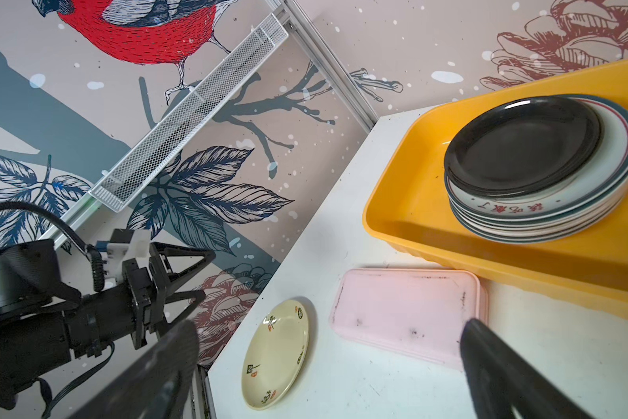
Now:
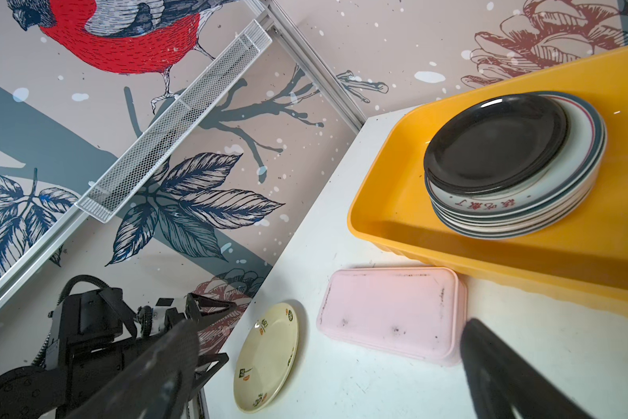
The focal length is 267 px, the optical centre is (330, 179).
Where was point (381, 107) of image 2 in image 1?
[394, 107]
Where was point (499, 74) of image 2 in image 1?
[520, 76]
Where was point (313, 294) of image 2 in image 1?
[324, 293]
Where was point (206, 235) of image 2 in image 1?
[215, 229]
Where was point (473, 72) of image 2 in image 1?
[493, 73]
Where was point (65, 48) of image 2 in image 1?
[82, 36]
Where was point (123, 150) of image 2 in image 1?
[137, 140]
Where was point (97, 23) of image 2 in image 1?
[114, 12]
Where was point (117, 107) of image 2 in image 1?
[132, 97]
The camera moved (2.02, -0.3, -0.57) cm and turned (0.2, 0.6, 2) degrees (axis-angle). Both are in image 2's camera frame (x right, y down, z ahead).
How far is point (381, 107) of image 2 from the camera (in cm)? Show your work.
In image 1: (394, 107)
Lens distortion: small
With the camera's turn undone = (394, 107) rotated by (-0.2, -0.6, -2) degrees = (388, 106)
Disparity in x = 388 - 381 = 7 px, too small to triangulate
Depth: about 72.3 cm
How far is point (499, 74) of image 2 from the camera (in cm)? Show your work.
In image 1: (520, 76)
Lens distortion: small, but non-square pixels can throw off triangulation
Depth: about 46.9 cm
